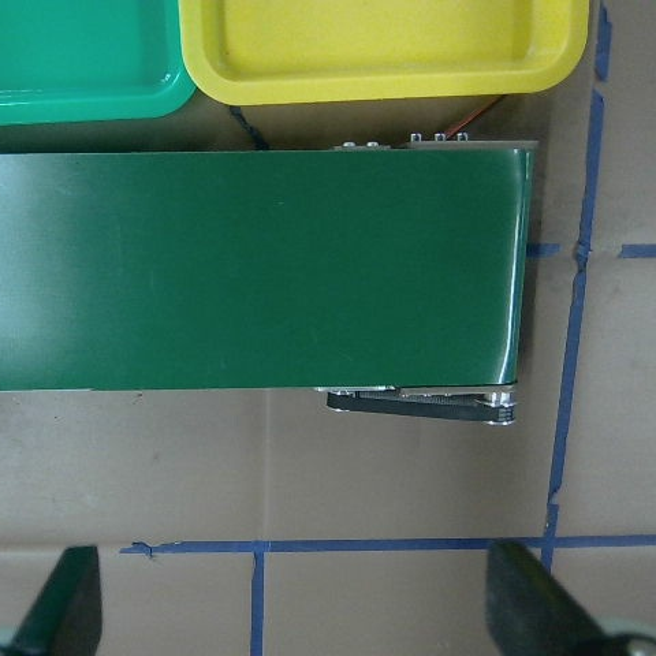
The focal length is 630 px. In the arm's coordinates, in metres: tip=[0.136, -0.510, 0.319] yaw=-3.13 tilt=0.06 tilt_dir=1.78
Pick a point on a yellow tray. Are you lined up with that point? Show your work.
Yellow tray: at (250, 51)
Where the gripper would land: (258, 360)
Error right in the image: about -0.001 m
Error up in the image: about 0.203 m
Image right, in the arm's axes = (cos(yaw), sin(yaw)) = (cos(-3.13), sin(-3.13)) = (-1.000, -0.012)
Image up, in the arm's axes = (-sin(yaw), cos(yaw)) = (0.012, -1.000)
Move = error right * image right + error up * image up = -0.001 * (-1.000, -0.012) + 0.203 * (0.012, -1.000) = (0.003, -0.203) m
Target = tip + move = (0.136, -0.510) + (0.003, -0.203) = (0.139, -0.713) m
Length of the move = sqrt(0.003^2 + (-0.203)^2) = 0.203 m
Lined up (within 0.02 m)? 0.203 >= 0.02, so no
